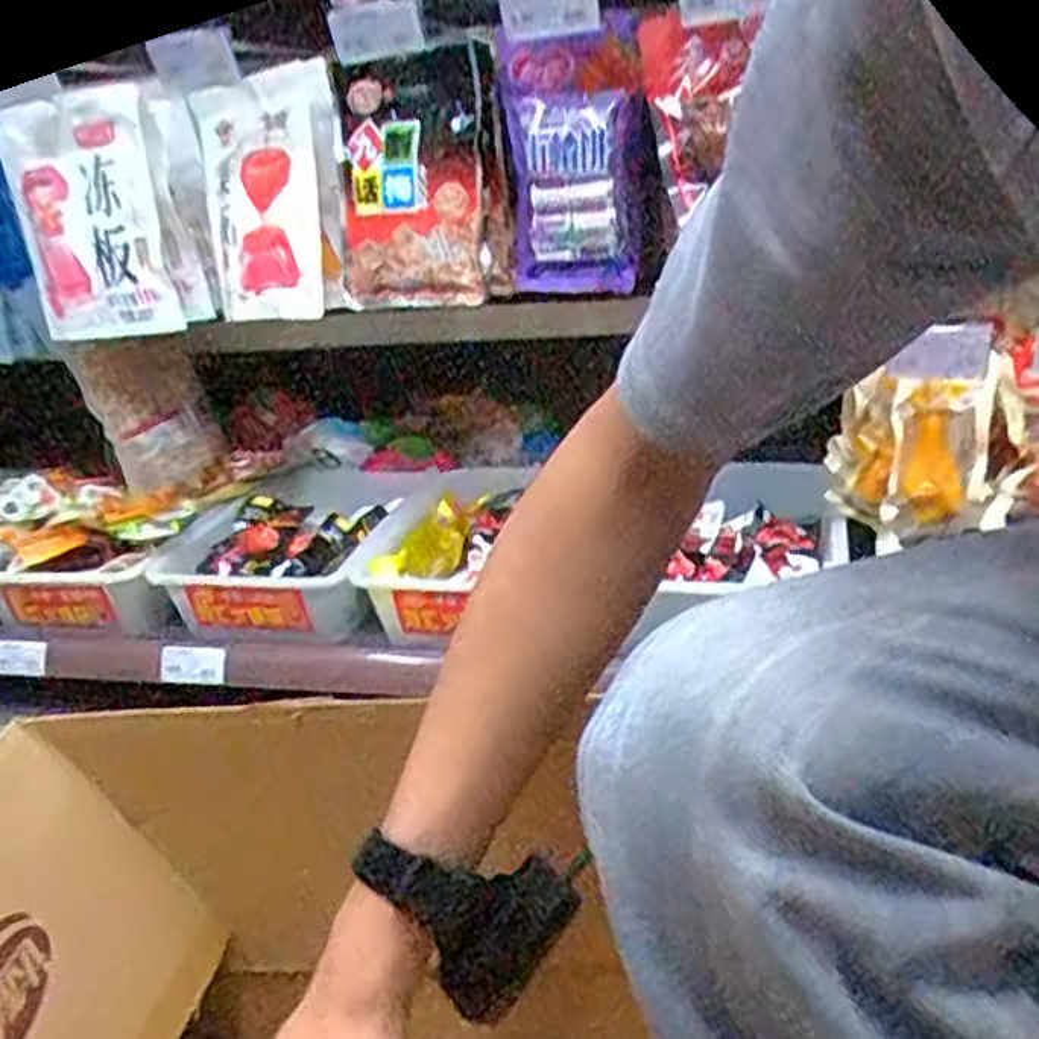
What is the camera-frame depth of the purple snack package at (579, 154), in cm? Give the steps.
Edge pixels: (566, 31), (589, 294)
Actual span across the line of sight ≈ 22.4 cm
Apparent span = √((589 − 566)² + (294 − 31)²) = 264 px
Focal length ≈ 970 px
Depth = focal length × actual span ÷ apparent span = 970 × 22.4 ÷ 264 = 82.3 cm
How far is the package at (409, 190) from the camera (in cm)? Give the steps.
Edge pixels: (404, 55), (421, 307)
Actual span across the line of sight ≈ 22.4 cm
Apparent span = √((421 − 404)² + (307 − 55)²) = 253 px
Depth = focal length × actual span ÷ apparent span = 970 × 22.4 ÷ 253 = 85.9 cm
